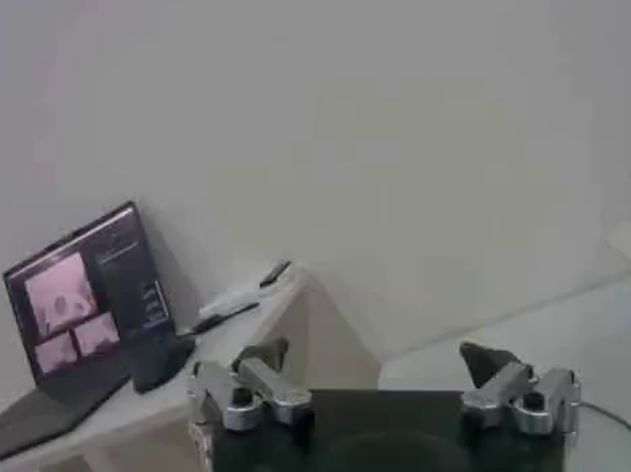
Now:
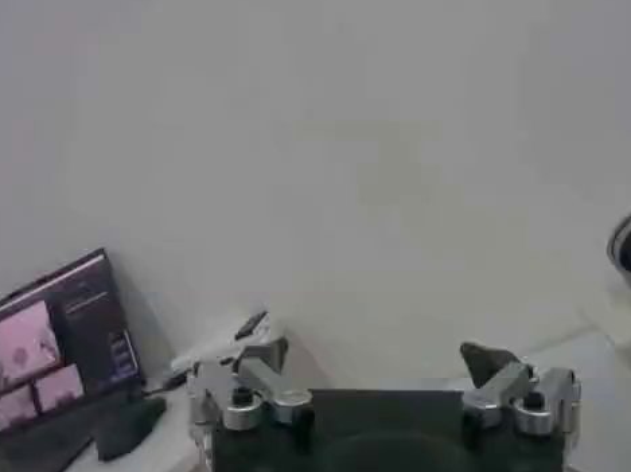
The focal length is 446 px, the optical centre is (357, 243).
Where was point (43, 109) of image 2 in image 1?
[71, 63]
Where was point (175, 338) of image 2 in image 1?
[204, 285]
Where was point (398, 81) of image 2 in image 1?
[422, 22]
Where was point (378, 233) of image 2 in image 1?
[401, 181]
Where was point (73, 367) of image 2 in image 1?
[108, 315]
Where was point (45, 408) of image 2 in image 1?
[84, 352]
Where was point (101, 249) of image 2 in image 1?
[130, 201]
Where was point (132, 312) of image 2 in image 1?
[162, 263]
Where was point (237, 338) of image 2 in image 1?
[261, 285]
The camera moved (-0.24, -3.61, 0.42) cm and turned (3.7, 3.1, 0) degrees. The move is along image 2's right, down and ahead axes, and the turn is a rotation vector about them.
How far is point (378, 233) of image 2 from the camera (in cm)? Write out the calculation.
Same point in image 1: (401, 181)
Lens distortion: small
Corrected for the turn = (401, 181) rotated by (-3.7, -3.1, 0) degrees = (377, 210)
Disparity in y = 210 − 233 = -23 px
Pixels from centre = 210 − 243 = -33 px
Depth = (focal length × move down − pixels from centre × move ahead) ÷ disparity = (446 × (-3.61) − (-33) × 0.42) ÷ (-23) = (-1610.06 − (-13.86)) ÷ (-23) = -1596.2 ÷ (-23) = 69.4 cm
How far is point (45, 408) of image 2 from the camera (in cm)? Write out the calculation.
Same point in image 1: (84, 352)
Lens distortion: small
Corrected for the turn = (84, 352) rotated by (-3.7, -3.1, 0) degrees = (44, 388)
Disparity in y = 388 − 408 = -20 px
Pixels from centre = 388 − 243 = 145 px
Depth = (focal length × move down − pixels from centre × move ahead) ÷ disparity = (446 × (-3.61) − 145 × 0.42) ÷ (-20) = (-1610.06 − 60.9) ÷ (-20) = -1670.96 ÷ (-20) = 83.5 cm
